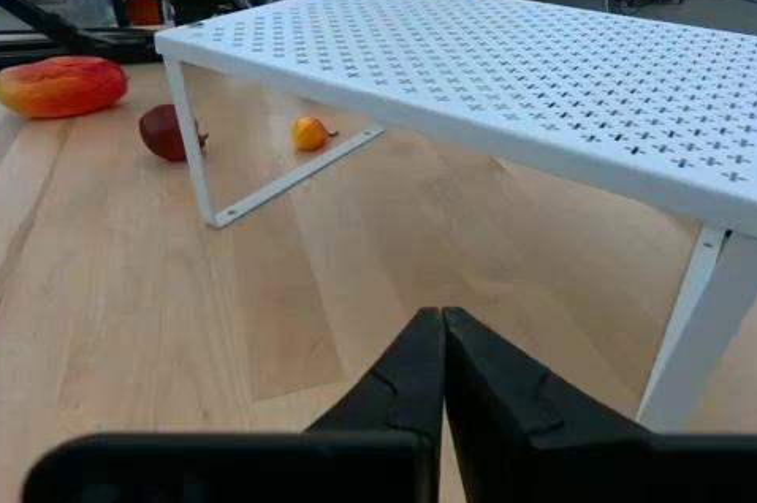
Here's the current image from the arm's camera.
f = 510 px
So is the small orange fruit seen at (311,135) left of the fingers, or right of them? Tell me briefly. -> Confirmed: left.
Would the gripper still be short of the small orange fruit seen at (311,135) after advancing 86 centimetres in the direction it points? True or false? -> False.
